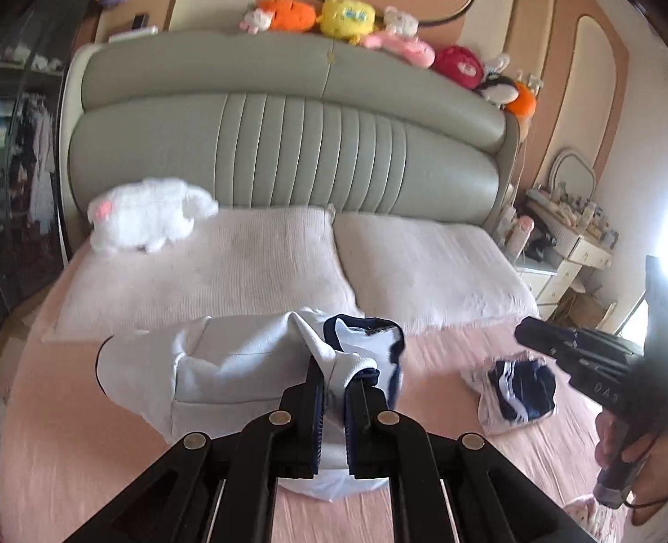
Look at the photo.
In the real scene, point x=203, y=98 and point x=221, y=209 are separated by 311 millimetres, point to point.
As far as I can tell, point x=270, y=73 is 569 millimetres from the camera.
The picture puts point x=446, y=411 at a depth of 444 millimetres.
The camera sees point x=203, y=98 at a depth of 555 millimetres.
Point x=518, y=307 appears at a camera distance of 703 millimetres.
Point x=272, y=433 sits 68 millimetres from the camera.
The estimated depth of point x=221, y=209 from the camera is 680 millimetres.
